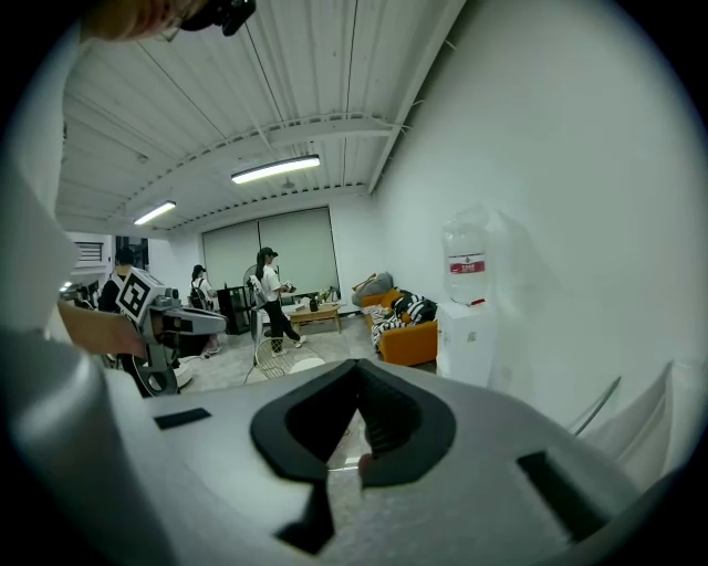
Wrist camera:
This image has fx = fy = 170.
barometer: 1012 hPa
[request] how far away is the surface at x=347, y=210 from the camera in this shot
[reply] 3.73 metres
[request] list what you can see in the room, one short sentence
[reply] There's a water dispenser with a bottle on top, an orange sofa with stuff piled on it, a low wooden table, a fan, some people, ceiling lights and another hand-held gripper.
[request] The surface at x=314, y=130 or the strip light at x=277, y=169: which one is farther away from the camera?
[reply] The strip light at x=277, y=169
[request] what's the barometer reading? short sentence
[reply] The barometer reads 1012 hPa.
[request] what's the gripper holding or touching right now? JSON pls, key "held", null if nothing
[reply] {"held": null}
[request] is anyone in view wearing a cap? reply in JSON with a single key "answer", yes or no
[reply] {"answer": "yes"}
